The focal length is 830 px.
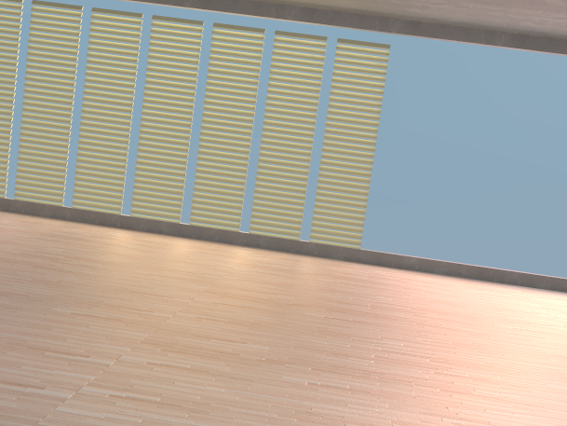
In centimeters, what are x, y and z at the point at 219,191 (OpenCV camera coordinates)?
(-67, -22, 867)

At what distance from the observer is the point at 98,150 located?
345 inches

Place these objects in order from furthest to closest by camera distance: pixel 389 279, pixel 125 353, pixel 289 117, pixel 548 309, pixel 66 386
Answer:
pixel 289 117 → pixel 389 279 → pixel 548 309 → pixel 125 353 → pixel 66 386

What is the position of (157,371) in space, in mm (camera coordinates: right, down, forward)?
(-536, 674, 3481)

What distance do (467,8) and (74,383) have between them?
5.49 meters

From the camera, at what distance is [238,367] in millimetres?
3720

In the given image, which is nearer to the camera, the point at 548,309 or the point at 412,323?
the point at 412,323

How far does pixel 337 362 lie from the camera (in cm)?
408

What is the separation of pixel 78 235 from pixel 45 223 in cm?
78

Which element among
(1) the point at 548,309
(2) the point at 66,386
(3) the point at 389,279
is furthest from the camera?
(3) the point at 389,279

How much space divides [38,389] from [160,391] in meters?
0.46

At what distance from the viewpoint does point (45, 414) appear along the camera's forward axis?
2.77m

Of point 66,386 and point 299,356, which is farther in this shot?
point 299,356

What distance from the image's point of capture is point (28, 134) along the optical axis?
882 centimetres

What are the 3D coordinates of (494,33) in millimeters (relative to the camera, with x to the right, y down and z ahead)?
(2089, -1769, 8294)

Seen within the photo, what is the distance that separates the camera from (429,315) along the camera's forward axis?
5.85 metres

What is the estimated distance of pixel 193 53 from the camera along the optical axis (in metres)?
8.63

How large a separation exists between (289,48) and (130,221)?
7.96 ft

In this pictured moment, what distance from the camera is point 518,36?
27.2ft

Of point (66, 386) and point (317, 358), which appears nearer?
point (66, 386)

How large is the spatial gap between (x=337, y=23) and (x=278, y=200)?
1.87m

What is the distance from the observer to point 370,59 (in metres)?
8.44

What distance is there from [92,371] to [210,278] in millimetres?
2860
